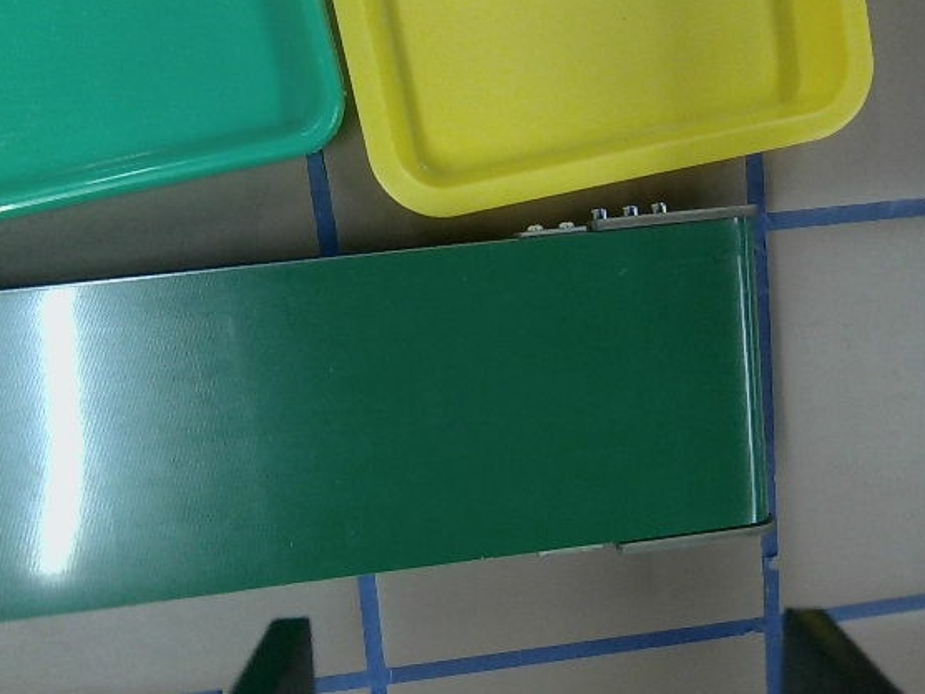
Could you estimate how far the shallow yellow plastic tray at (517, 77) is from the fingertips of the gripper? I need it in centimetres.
31.9
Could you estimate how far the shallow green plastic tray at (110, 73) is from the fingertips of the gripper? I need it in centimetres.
36.3
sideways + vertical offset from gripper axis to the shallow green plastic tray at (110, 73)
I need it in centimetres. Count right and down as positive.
(-20.1, -17.2)
